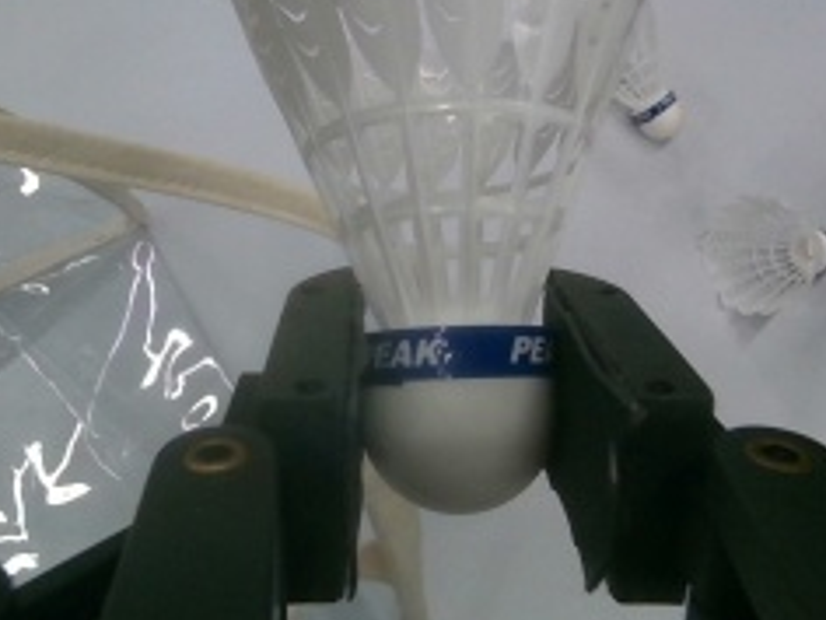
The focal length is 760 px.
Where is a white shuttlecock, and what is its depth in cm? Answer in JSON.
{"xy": [768, 250], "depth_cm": 43.8}
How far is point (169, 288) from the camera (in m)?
0.343
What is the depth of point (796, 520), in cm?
6.3
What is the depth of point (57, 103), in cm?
35.5
